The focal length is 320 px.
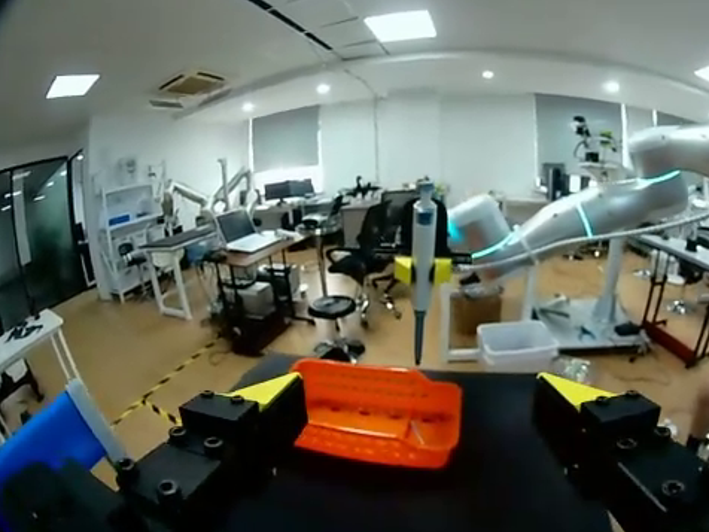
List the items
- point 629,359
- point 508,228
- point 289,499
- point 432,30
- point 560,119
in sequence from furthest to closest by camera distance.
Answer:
point 560,119, point 432,30, point 629,359, point 508,228, point 289,499

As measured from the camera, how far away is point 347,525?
0.313 metres

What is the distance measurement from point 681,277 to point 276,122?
708.5 cm

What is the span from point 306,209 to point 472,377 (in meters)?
4.953

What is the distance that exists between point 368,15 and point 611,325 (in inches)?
127.03

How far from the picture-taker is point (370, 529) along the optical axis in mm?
303

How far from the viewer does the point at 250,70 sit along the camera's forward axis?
10.702 ft

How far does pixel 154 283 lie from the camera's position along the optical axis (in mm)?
2910

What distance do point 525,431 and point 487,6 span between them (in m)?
2.882

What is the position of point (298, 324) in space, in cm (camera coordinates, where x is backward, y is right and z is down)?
(-260.0, -47.7, 48.1)

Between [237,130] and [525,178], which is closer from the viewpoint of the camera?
[525,178]

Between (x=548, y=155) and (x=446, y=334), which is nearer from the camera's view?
(x=446, y=334)

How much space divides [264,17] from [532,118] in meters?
4.194

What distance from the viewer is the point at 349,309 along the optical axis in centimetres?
199.4

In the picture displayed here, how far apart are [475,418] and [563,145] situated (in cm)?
521.6

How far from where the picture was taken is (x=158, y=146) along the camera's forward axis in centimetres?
407.0

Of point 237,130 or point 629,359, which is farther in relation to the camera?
point 237,130

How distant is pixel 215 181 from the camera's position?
5322 mm

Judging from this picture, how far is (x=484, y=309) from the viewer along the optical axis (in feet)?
6.808

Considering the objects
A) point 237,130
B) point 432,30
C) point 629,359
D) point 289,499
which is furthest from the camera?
point 237,130

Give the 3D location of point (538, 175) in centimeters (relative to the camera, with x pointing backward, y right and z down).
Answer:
(-430.4, 289.6, -148.7)

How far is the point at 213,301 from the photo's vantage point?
2826 millimetres

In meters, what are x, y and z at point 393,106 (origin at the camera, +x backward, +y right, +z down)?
(-4.759, 0.562, -2.646)
